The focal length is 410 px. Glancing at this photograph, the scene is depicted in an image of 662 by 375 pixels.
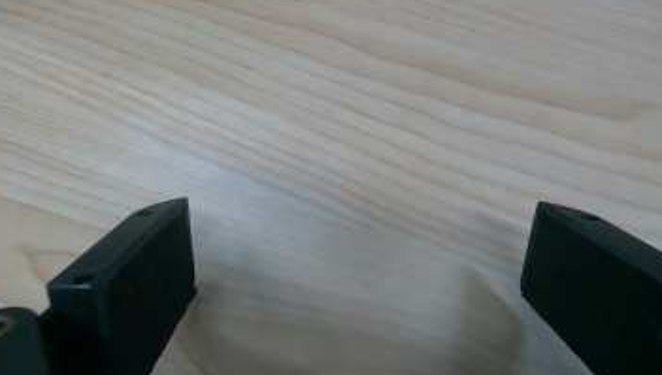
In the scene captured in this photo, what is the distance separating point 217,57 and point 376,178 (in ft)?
0.240

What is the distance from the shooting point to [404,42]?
0.156 m

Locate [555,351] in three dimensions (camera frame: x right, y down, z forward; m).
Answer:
(0.054, 0.040, 0.099)

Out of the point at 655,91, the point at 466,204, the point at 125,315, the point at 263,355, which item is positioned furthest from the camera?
the point at 655,91

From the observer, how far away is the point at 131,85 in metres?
0.137

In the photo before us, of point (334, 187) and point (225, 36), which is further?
point (225, 36)

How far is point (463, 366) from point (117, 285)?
0.078m

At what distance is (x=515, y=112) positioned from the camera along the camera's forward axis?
140 millimetres

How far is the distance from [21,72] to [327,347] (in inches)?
5.38

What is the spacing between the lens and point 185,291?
9.5 cm

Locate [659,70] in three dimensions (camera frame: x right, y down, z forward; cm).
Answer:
(12.0, -4.3, 15.6)

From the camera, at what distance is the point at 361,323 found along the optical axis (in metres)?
0.100

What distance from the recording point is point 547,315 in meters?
0.088

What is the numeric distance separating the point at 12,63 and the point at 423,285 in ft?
0.508

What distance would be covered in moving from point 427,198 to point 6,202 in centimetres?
11.9

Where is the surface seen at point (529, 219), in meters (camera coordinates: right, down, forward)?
(0.056, 0.009, 0.118)

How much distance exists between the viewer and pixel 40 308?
0.317ft

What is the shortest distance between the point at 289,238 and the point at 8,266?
0.073 meters

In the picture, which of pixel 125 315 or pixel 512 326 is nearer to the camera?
pixel 125 315

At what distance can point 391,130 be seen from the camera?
0.133 meters

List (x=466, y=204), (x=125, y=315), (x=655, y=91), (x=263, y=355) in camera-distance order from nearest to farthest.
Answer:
(x=125, y=315) < (x=263, y=355) < (x=466, y=204) < (x=655, y=91)

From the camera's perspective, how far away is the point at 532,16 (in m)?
0.169

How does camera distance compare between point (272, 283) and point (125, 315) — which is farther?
point (272, 283)
